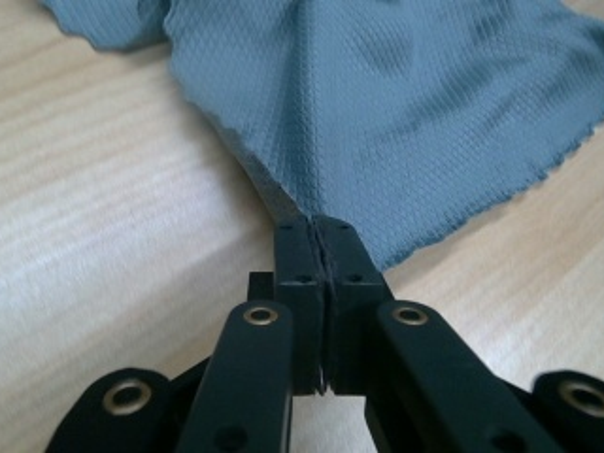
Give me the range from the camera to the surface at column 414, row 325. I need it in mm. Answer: Maybe 70 mm.
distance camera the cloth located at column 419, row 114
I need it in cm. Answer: Looks like 16.2 cm.
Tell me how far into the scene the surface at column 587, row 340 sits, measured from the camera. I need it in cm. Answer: It's roughly 14.8 cm from the lens.
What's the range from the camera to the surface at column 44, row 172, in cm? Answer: Around 12.2 cm.
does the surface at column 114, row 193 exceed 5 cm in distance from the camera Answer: Yes.
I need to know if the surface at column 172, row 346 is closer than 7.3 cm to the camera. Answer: No.
